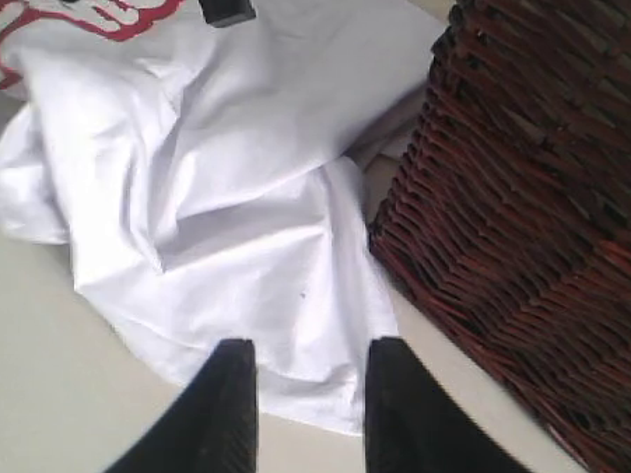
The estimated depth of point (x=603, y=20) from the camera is 9.0in.
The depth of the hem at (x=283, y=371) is 17.9in.
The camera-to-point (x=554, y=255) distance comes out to 12.8in.
